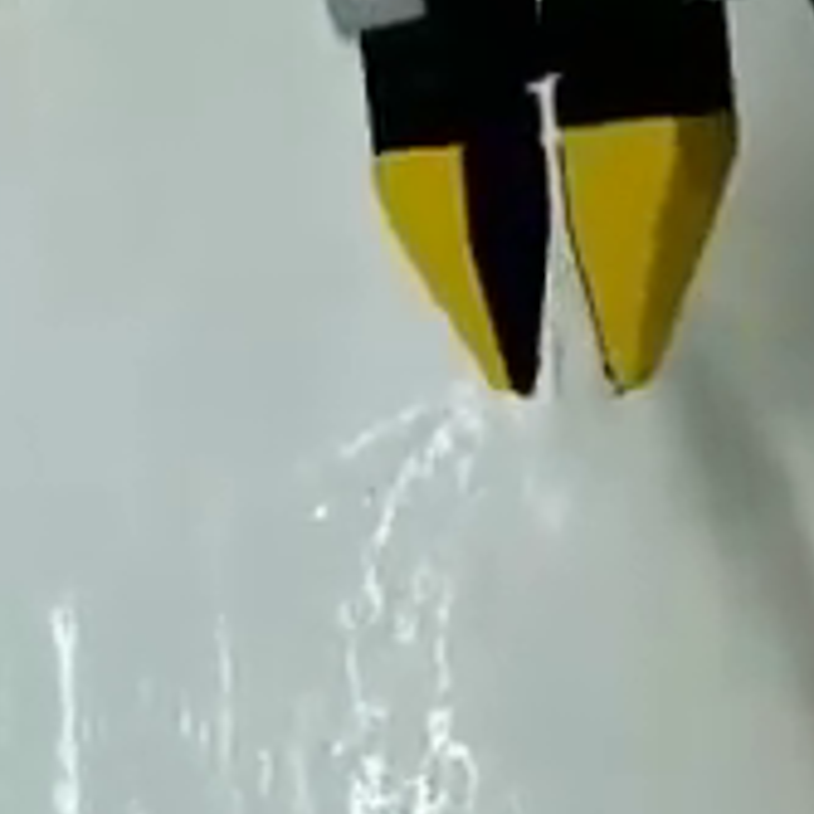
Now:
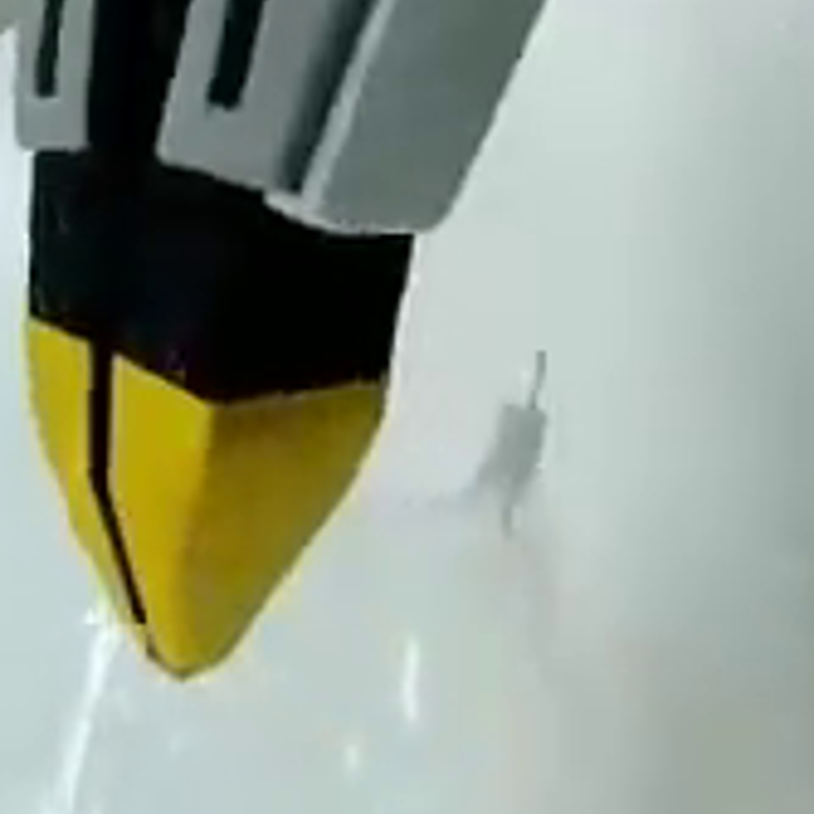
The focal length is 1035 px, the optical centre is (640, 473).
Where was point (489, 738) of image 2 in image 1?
[522, 594]
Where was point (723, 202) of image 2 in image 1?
hidden
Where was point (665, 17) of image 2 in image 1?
out of view
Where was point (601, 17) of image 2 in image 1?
out of view
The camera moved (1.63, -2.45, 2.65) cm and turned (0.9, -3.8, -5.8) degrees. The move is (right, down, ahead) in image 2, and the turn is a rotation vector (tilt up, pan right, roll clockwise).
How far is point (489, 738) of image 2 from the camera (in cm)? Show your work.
Match in image 1: (522, 594)
Lens distortion: too large to triangulate
Estimated depth: about 19.8 cm
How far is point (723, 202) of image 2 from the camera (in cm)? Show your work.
Match in image 1: hidden, so can't triangulate
Estimated depth: about 25.7 cm
